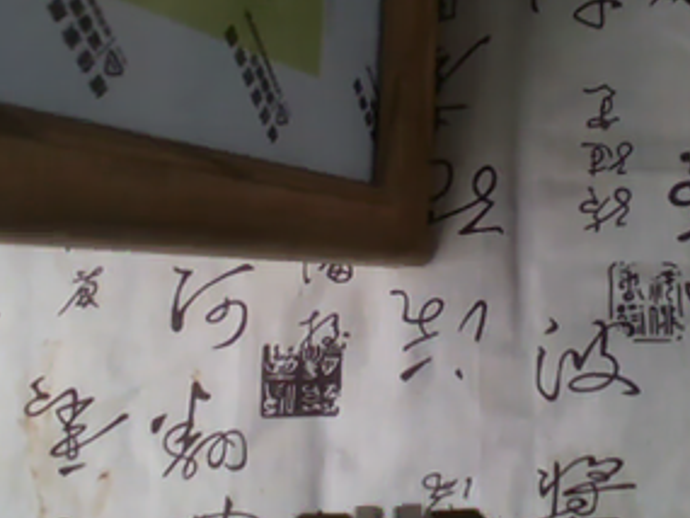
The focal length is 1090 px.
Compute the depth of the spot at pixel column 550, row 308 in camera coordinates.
about 42.5 cm
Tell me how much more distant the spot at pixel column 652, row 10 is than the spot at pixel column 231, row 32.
about 10.7 cm
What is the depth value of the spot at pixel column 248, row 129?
about 32.7 cm
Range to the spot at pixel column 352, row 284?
about 42.9 cm
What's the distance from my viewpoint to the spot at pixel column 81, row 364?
about 43.8 cm
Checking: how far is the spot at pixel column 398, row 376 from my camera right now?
about 42.8 cm
